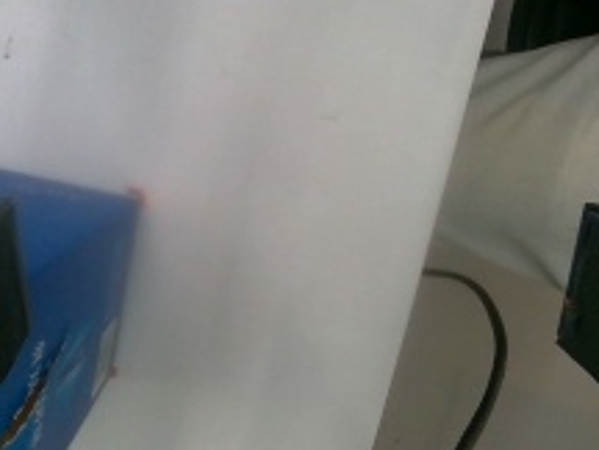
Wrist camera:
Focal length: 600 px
lens-to-pixel (323, 31) distance = 28.0 cm
pixel (29, 384) z-depth = 18.2 cm
distance camera to pixel (450, 379) = 99.1 cm
